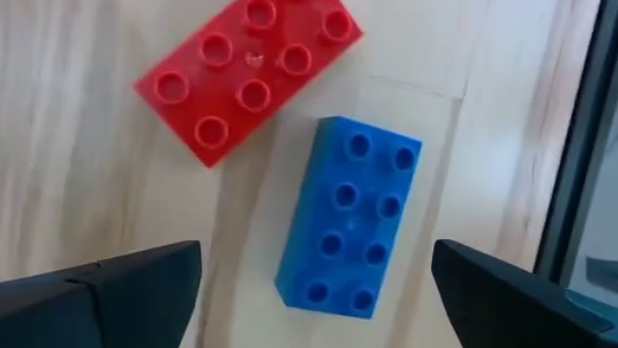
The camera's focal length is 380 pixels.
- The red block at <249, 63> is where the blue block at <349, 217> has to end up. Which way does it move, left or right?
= left
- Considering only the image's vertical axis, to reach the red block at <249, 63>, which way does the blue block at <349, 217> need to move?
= up
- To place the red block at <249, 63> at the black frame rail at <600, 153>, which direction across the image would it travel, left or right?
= right
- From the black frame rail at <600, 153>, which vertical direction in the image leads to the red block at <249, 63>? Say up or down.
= up
